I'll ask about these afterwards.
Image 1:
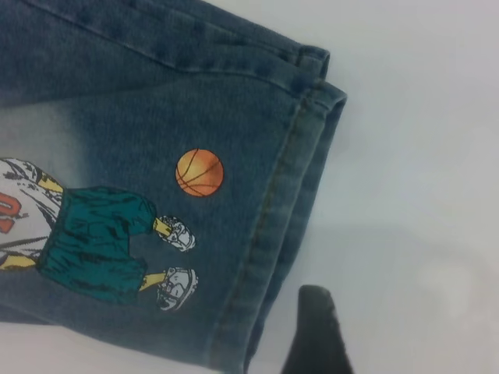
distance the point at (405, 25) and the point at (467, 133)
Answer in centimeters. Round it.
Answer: 8 centimeters
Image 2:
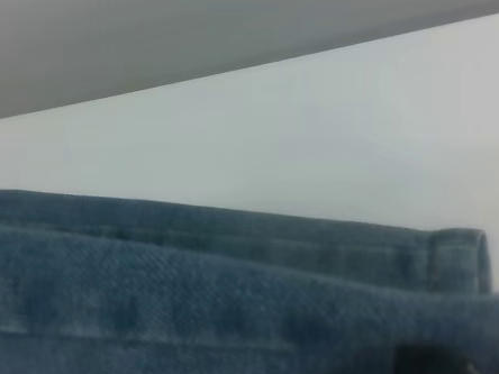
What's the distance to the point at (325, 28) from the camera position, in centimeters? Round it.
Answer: 40 centimeters
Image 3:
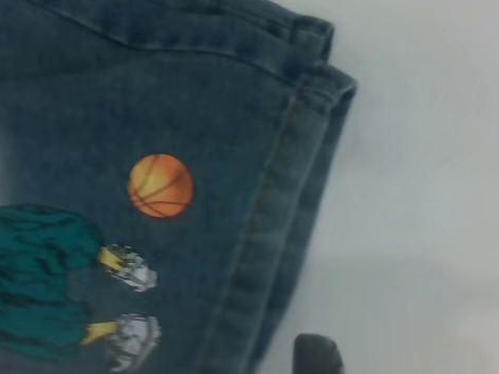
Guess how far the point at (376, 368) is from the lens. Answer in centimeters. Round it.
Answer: 29 centimeters
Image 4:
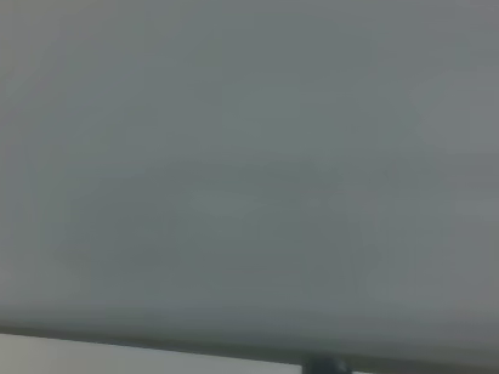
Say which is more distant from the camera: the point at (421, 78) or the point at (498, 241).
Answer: the point at (498, 241)
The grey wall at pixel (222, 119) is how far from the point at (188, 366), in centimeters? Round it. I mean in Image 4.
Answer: 35 centimeters
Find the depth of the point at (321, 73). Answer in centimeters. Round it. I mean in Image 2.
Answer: 35 centimeters
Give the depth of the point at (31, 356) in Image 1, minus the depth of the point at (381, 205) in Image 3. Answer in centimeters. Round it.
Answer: -4 centimeters
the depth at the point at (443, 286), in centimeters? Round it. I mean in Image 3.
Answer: 30 centimeters
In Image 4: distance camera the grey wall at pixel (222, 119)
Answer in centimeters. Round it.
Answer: 54 centimeters
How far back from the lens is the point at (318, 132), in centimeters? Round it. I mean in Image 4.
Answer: 54 centimeters
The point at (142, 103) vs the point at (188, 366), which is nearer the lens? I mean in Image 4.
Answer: the point at (142, 103)
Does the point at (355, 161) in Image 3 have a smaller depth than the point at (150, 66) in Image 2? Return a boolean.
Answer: true
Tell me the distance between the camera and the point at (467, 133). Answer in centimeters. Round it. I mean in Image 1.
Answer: 31 centimeters
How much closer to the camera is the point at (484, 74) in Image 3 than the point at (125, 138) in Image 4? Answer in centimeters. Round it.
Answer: 25 centimeters
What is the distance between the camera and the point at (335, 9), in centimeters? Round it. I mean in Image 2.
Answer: 39 centimeters
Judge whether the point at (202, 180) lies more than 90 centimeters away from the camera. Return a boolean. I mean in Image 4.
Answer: false
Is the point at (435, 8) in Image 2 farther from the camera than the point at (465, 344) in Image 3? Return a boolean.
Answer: true
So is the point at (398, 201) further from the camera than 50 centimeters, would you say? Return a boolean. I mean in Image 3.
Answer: false
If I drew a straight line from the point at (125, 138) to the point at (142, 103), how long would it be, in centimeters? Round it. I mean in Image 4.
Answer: 5 centimeters
